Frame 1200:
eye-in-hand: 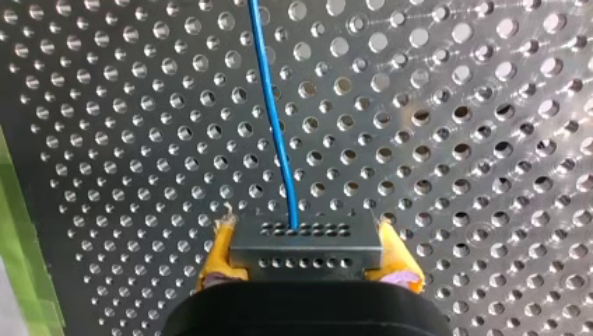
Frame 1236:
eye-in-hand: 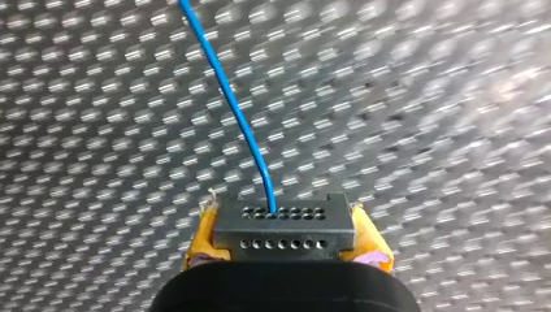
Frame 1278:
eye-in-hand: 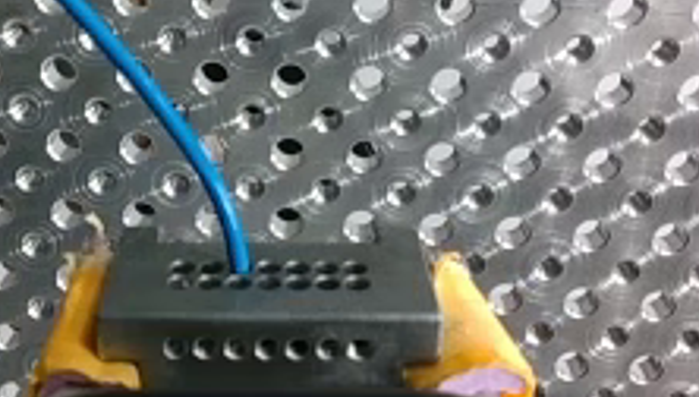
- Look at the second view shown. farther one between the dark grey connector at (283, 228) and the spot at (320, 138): The spot at (320, 138).
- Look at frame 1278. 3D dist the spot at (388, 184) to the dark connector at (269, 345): 139 millimeters.
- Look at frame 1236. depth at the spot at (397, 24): 211 millimeters.
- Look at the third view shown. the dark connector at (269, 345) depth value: 117 millimeters.
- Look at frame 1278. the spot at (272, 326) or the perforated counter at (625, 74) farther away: The perforated counter at (625, 74).
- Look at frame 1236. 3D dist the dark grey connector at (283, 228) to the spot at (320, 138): 138 millimeters.
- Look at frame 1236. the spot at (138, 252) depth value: 310 millimeters.
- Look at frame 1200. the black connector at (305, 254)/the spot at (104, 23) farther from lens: The spot at (104, 23).
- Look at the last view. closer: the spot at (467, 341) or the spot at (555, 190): The spot at (467, 341).
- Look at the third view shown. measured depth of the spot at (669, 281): 265 millimeters.
